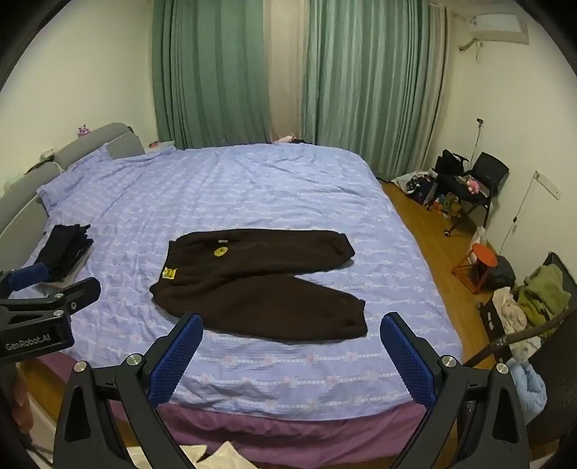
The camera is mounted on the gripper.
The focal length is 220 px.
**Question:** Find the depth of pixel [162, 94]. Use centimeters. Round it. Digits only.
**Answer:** 180

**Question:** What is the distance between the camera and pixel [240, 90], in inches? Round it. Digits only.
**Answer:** 74

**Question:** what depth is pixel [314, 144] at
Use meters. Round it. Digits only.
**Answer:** 2.26

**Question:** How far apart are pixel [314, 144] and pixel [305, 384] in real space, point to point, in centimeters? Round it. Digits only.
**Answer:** 235

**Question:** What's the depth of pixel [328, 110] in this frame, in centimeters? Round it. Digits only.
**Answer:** 198

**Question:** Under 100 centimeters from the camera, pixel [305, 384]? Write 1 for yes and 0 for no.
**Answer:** 1

